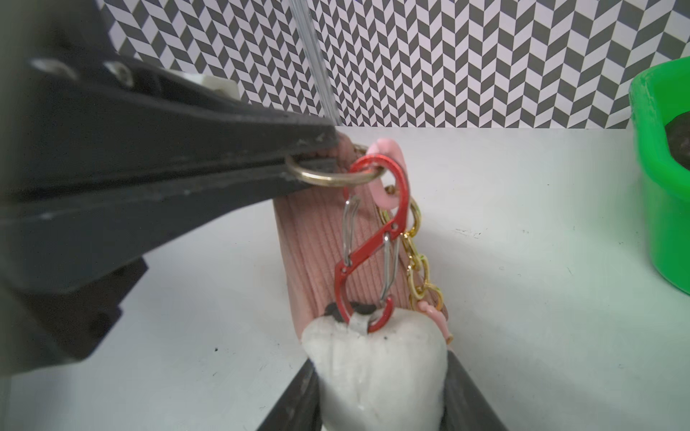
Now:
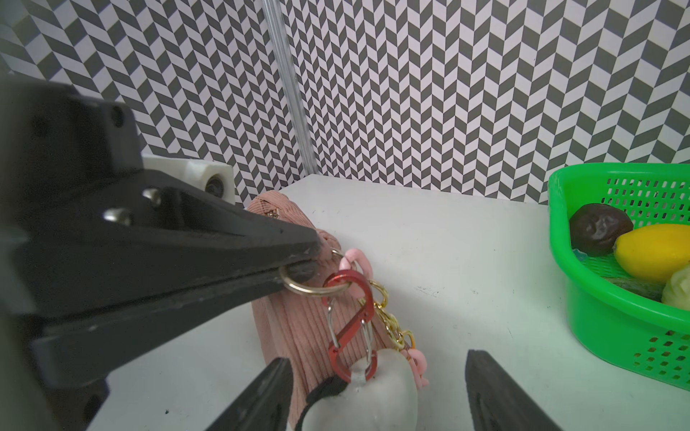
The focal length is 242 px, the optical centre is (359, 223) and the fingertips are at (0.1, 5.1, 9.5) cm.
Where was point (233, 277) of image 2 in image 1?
[226, 165]
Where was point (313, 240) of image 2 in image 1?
[327, 124]
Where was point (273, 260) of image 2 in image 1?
[276, 146]
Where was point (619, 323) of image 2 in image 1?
out of view
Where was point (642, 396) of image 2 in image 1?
out of view
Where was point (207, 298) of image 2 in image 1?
[194, 191]
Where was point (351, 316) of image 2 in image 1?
[371, 232]
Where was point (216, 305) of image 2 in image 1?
[207, 203]
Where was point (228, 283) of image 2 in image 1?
[221, 175]
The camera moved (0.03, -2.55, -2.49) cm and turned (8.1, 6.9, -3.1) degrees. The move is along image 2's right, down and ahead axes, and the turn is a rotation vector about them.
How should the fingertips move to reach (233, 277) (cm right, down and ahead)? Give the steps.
In image 1: (226, 165)
Lens distortion: small
Without the rotation = (226, 165) rotated by (-8.1, -6.9, 3.1) degrees = (192, 189)
Shift in y = 189 - 277 = -88 px
Pixels from centre = 189 - 223 = -34 px
Depth = (focal length * move down - pixels from centre * move ahead) / shift = (242 * (-2.55) - (-34) * (-2.49)) / (-88) = (-617.1 - 84.66) / (-88) = -701.76 / (-88) = 8.0 cm
Right of the camera = (x - centre x) * depth / focal length = (233 - 359) * 8.0 / 242 = -4.2 cm
Down from the camera = (y - centre y) * depth / focal length = (277 - 223) * 8.0 / 242 = 1.8 cm
From the fingertips = (right, down, depth) - fingertips = (-4.2, 1.8, 8.0) - (0.1, 5.1, 9.5) = (-4.3, -3.3, -1.5) cm
Between the fingers? no
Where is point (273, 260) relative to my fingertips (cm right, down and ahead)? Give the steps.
In image 1: (276, 146)
Lens distortion: small
Without the rotation = (276, 146) rotated by (-8.1, -6.9, 3.1) degrees = (249, 174)
Shift in y = 174 - 260 = -86 px
Pixels from centre = 174 - 223 = -49 px
Depth = (focal length * move down - pixels from centre * move ahead) / shift = (242 * (-2.55) - (-49) * (-2.49)) / (-86) = (-617.1 - 122.01) / (-86) = -739.11 / (-86) = 8.6 cm
Right of the camera = (x - centre x) * depth / focal length = (273 - 359) * 8.6 / 242 = -3.1 cm
Down from the camera = (y - centre y) * depth / focal length = (260 - 223) * 8.6 / 242 = 1.3 cm
From the fingertips = (right, down, depth) - fingertips = (-3.1, 1.3, 8.6) - (0.1, 5.1, 9.5) = (-3.2, -3.8, -0.9) cm
Between the fingers? no
